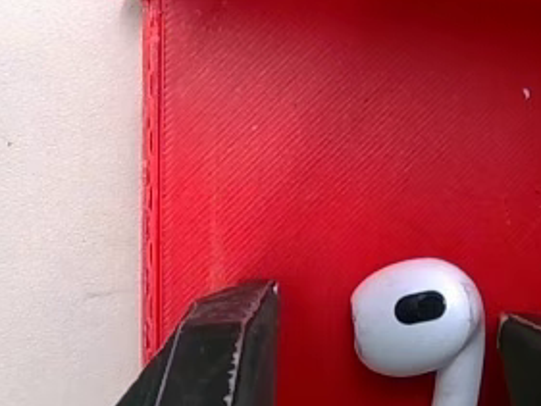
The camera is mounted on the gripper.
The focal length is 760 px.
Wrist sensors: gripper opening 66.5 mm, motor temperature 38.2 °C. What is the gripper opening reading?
66.5 mm

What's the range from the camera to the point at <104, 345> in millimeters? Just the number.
111

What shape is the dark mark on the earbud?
It is a rounded oval.

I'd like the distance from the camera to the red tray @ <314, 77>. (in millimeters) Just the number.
110

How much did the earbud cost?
I can't tell what the earbud cost from a photo.

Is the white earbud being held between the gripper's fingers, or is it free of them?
It is free, sitting in the gap between the fingers without being gripped.

